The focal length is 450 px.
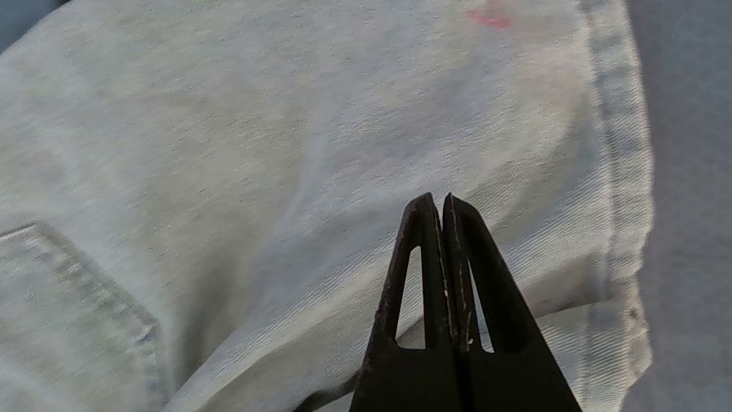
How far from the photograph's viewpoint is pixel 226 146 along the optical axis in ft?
0.675

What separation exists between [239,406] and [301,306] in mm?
59

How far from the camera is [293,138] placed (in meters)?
0.206

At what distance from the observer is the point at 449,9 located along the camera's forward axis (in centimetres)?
18.4

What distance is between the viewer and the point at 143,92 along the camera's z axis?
200mm

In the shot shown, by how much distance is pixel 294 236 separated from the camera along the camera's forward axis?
0.692 feet

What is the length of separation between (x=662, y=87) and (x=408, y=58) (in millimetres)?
112

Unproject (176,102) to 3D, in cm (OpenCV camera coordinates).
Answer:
(-8.0, -4.4, 20.0)

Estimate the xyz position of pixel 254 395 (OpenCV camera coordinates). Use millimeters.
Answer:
(-48, 82, 198)

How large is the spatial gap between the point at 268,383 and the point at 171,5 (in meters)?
0.163

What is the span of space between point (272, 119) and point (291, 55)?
0.029 m

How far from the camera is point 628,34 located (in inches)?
6.94

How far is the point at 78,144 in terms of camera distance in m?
0.206

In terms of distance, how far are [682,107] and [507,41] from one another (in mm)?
85

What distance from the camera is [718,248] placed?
200 millimetres

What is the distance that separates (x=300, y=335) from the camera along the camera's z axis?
7.42 inches

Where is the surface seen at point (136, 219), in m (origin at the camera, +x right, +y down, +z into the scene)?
(-0.104, 0.006, 0.212)

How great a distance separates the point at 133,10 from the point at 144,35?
0.035 ft
